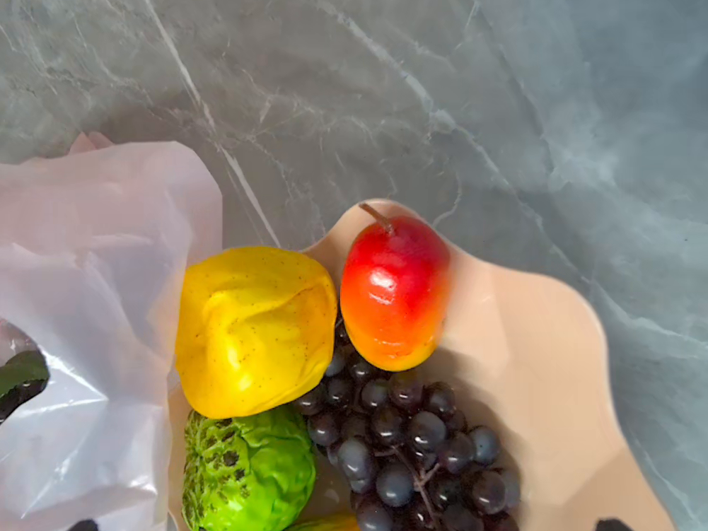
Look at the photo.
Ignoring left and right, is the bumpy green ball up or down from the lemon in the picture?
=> down
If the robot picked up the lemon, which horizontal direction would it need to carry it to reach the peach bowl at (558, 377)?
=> right
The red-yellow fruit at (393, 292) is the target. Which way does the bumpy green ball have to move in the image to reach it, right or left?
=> right
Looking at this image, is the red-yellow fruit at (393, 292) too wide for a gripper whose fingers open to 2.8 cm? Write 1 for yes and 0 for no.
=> 1
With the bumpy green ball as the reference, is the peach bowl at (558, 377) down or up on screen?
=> up
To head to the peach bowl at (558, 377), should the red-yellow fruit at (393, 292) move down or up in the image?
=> down
